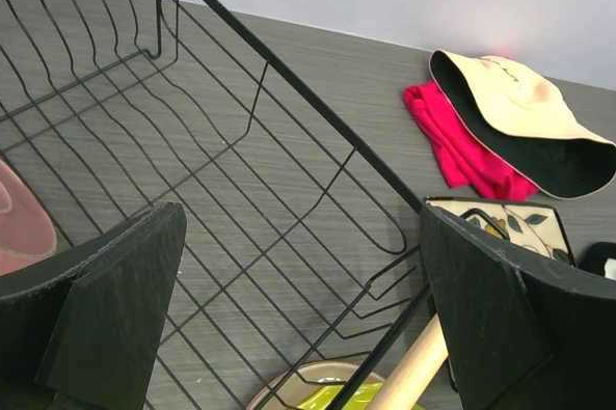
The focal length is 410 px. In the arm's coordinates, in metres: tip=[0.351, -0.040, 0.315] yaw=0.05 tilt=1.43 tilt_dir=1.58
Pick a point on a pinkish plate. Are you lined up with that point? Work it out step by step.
Pinkish plate: pixel (6, 215)
Spot straight below the gripper: (212, 334)
Offset right in the picture ≈ -0.172 m
Offset up in the picture ≈ 0.065 m
Picture right, in the arm's axes = (cos(yaw), sin(yaw)) = (cos(0.05), sin(0.05)) = (0.999, 0.050)
Picture up, in the arm's axes = (-sin(yaw), cos(yaw)) = (-0.050, 0.999)
Move = offset right * picture right + offset up * picture up = -0.172 * (0.999, 0.050) + 0.065 * (-0.050, 0.999) = (-0.175, 0.056) m
Target = tip + move = (0.351, -0.040) + (-0.175, 0.056) = (0.176, 0.016) m
Distance to move = sqrt((-0.175)^2 + 0.056^2) = 0.184 m
Lined up (within 0.02 m)? 0.184 >= 0.02, so no
